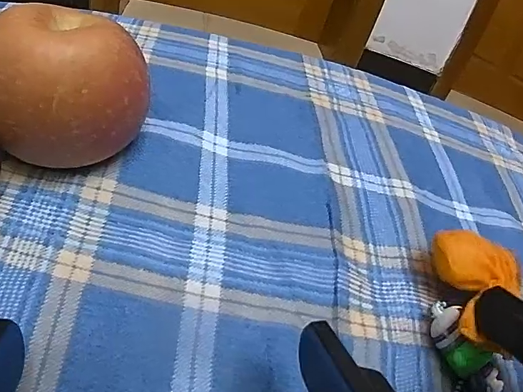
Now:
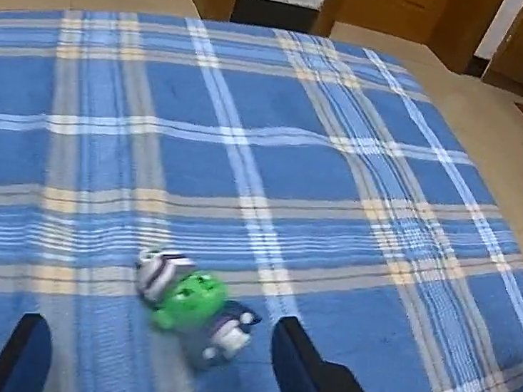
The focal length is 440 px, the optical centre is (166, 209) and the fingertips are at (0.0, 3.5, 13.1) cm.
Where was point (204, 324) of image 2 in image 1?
[477, 372]
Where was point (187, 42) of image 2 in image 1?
[411, 112]
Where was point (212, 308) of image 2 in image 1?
[485, 360]
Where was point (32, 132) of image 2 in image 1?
[315, 176]
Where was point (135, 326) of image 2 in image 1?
[424, 372]
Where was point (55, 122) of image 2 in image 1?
[332, 170]
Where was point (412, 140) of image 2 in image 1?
out of view
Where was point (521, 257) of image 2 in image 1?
out of view
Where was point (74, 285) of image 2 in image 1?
[377, 331]
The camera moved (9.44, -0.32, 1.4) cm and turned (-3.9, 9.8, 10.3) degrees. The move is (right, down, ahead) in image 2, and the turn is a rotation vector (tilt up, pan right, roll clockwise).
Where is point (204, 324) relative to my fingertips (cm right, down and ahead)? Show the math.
In image 1: (477, 372)
Lens distortion: too large to triangulate
Depth by eye: about 14.1 cm
Right of the camera = (x - centre x) * depth / focal length = (204 - 166) * 14.1 / 440 = 1.2 cm
Down from the camera = (y - centre y) * depth / focal length = (324 - 209) * 14.1 / 440 = 3.7 cm
Offset = (right, down, depth) - fingertips = (1.2, 3.7, 14.1) - (0.0, 3.5, 13.1) = (1.2, 0.2, 1.0) cm
Between the fingers? maybe
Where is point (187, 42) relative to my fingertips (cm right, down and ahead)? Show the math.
In image 1: (411, 112)
Lens distortion: too large to triangulate
Depth by eye: about 27.2 cm
Right of the camera: about 1.4 cm
Down from the camera: about -10.9 cm
Offset = (right, down, depth) - fingertips = (1.4, -10.9, 27.2) - (0.0, 3.5, 13.1) = (1.4, -14.4, 14.1) cm
Between the fingers? no
